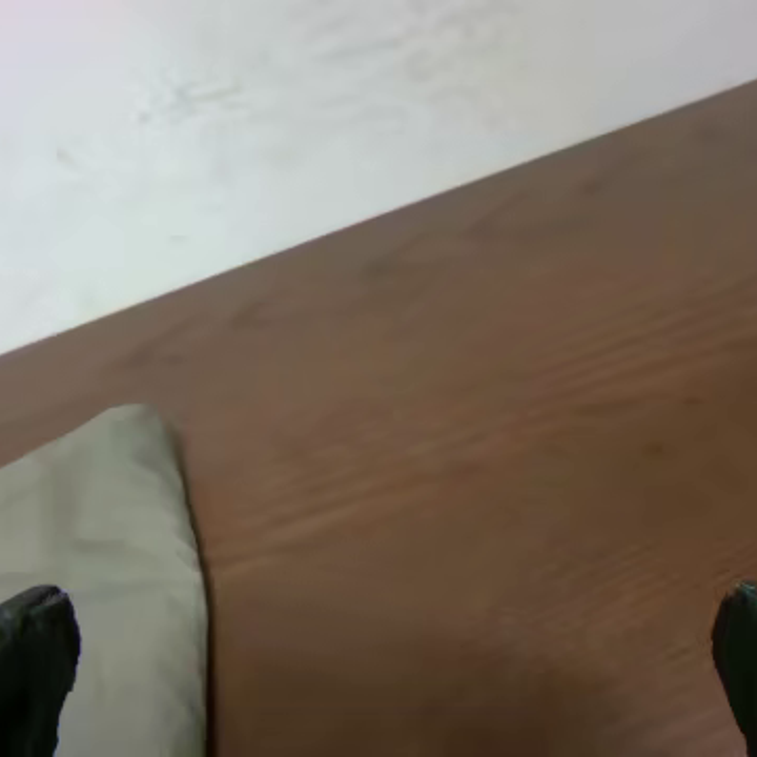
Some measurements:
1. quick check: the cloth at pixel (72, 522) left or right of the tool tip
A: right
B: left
B
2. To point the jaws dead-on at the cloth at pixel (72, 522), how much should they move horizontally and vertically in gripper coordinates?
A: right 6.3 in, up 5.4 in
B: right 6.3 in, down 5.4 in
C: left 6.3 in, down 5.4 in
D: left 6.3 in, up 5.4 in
C
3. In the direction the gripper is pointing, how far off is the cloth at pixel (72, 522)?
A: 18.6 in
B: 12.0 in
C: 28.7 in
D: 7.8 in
D
